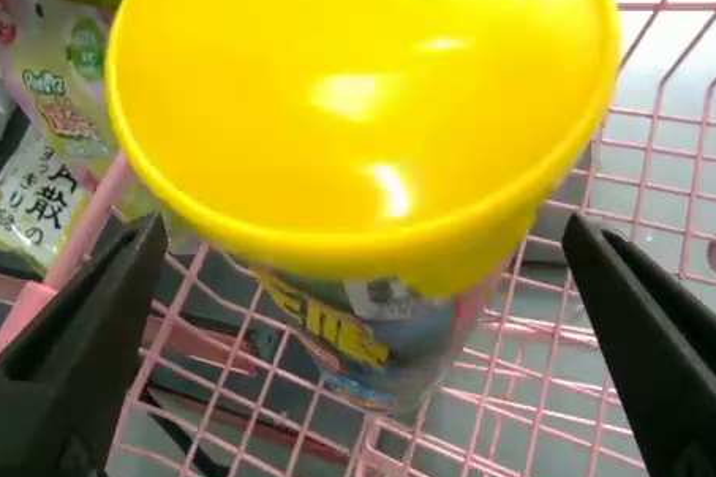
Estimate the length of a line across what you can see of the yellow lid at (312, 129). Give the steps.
Physical span ≈ 6.0 cm
Edge pixels: (116, 129), (593, 129)
Apparent span = 593 − 116 = 477 px
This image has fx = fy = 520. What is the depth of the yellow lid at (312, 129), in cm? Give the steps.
Distance = focal length × physical span / apparent span = 520 × 6.0 / 477 = 6.5 cm
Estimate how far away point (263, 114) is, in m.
0.067
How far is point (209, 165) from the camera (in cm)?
6.5
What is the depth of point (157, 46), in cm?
7.4
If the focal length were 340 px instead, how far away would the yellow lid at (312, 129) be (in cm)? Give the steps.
Distance = focal length × physical span / apparent span = 340 × 6.0 / 477 = 4.3 cm
